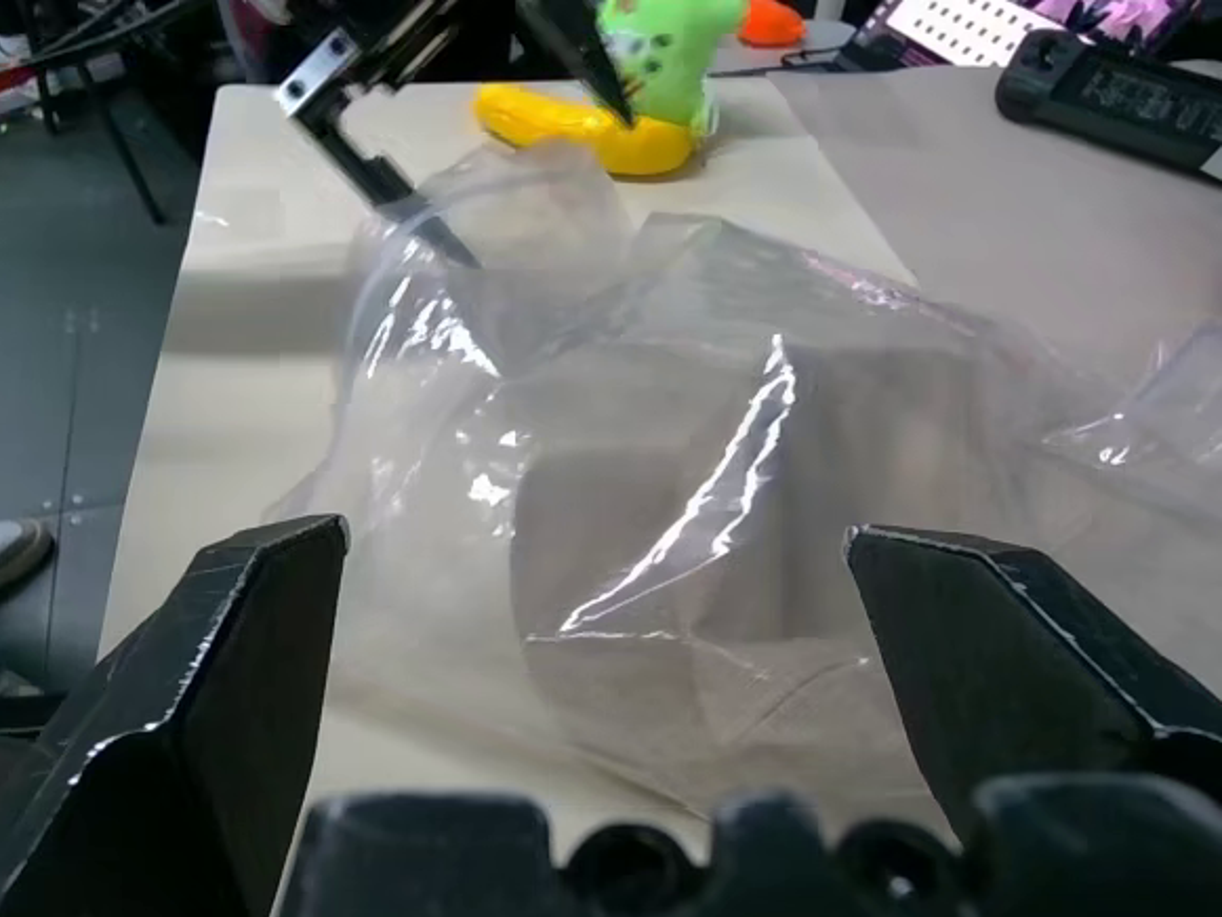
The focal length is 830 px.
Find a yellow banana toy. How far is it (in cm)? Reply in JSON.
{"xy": [522, 116], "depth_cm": 50.9}
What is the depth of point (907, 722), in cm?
8.9
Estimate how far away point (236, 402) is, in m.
0.351
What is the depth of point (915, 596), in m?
0.086
